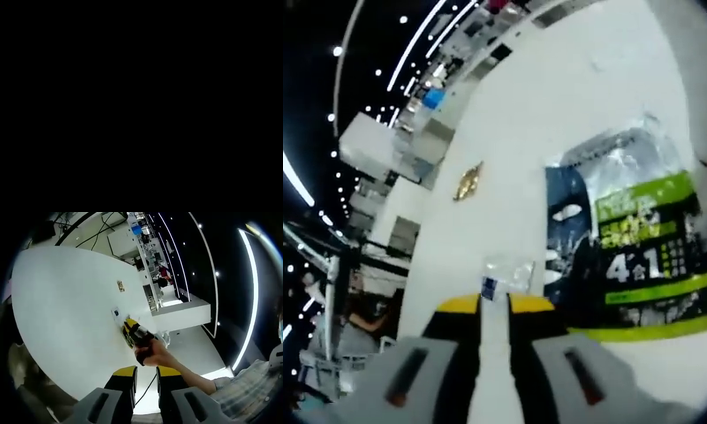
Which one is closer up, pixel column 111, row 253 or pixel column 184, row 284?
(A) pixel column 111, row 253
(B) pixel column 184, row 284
(A) pixel column 111, row 253

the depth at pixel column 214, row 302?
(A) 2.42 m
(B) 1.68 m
(A) 2.42 m

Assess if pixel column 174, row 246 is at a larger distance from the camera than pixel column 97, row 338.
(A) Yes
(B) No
(A) Yes

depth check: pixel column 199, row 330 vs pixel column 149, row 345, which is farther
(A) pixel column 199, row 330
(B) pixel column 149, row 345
(A) pixel column 199, row 330

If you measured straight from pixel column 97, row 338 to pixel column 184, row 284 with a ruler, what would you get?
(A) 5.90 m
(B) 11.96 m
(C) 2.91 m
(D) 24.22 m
(A) 5.90 m

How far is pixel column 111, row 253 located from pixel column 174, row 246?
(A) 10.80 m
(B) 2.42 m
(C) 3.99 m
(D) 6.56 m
(C) 3.99 m

